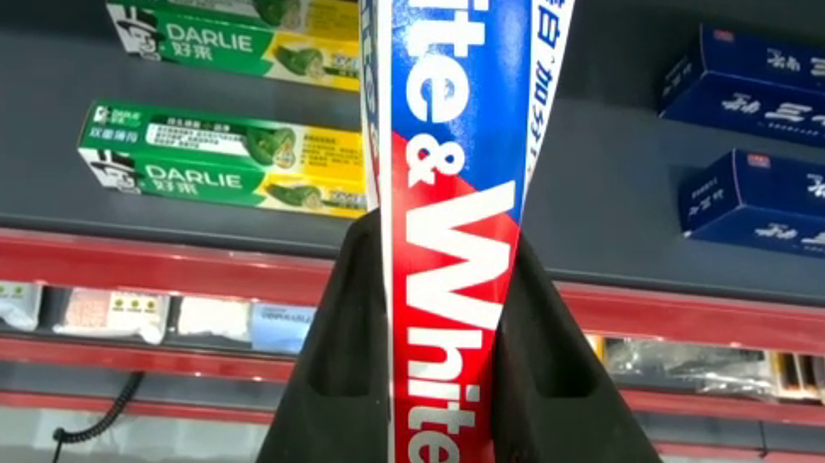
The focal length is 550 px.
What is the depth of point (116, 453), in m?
1.097
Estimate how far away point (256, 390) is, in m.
1.118
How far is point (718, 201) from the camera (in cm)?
34.8
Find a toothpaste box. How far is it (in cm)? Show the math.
Position in the image: (766, 87)
Edge pixels: (792, 140), (810, 47)
Size in pixels = sqrt((810 - 792)**2 + (140 - 47)**2) = 95 px
Actual size ~ 6.7 cm
Distance = focal length * actual size / size in pixels = 550 * 6.7 / 95 = 38.8 cm
